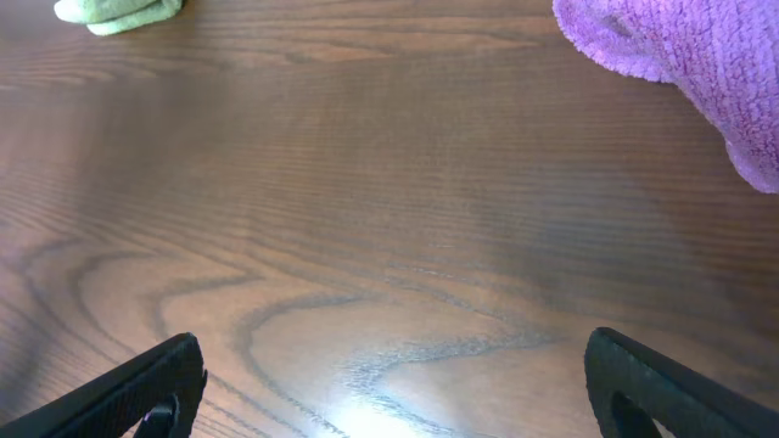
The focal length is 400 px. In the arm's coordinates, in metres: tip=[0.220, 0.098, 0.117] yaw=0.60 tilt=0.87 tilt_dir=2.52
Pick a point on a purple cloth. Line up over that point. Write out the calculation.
Purple cloth: pixel (699, 44)
Where the gripper would land: (477, 367)
Gap right in the image ≈ 0.107 m
Gap up in the image ≈ 0.118 m
Image right, in the arm's axes = (cos(yaw), sin(yaw)) = (cos(0.60), sin(0.60)) = (0.825, 0.565)
Image up, in the arm's axes = (-sin(yaw), cos(yaw)) = (-0.565, 0.825)
Move = gap right * image right + gap up * image up = 0.107 * (0.825, 0.565) + 0.118 * (-0.565, 0.825) = (0.022, 0.158) m
New position = tip + move = (0.220, 0.098) + (0.022, 0.158) = (0.242, 0.256) m
Length of the move = sqrt(0.022^2 + 0.158^2) = 0.160 m
Lined up before the move (within 0.02 m)? 0.160 >= 0.02, so no
